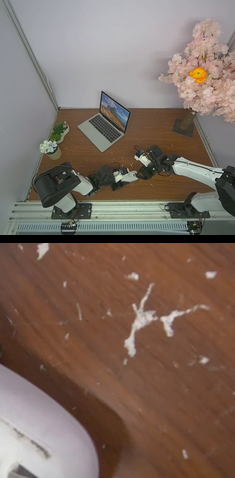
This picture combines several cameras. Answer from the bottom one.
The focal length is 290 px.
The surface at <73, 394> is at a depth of 12 cm.
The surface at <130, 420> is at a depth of 12 cm.
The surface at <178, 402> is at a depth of 12 cm.
